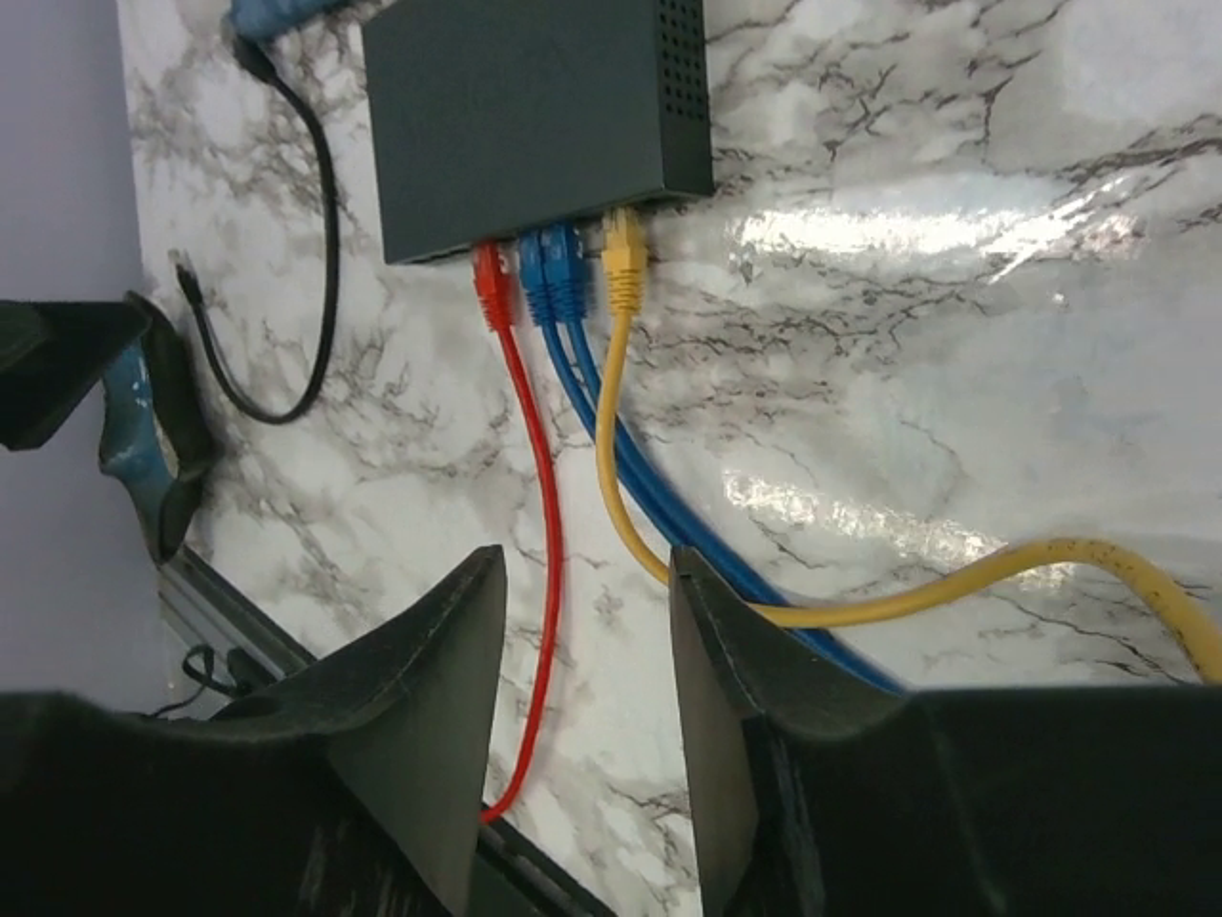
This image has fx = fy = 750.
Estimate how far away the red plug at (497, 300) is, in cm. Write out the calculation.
Real size ≈ 3.4 cm
Edges: (481, 245), (506, 331)
Apparent size = √((506 − 481)² + (331 − 245)²) = 90 px
Depth = focal length × real size ÷ apparent size = 750 × 3.4 ÷ 90 = 28.3 cm
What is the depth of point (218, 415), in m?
0.560
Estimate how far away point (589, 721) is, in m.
0.317
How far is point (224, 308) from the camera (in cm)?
52.3
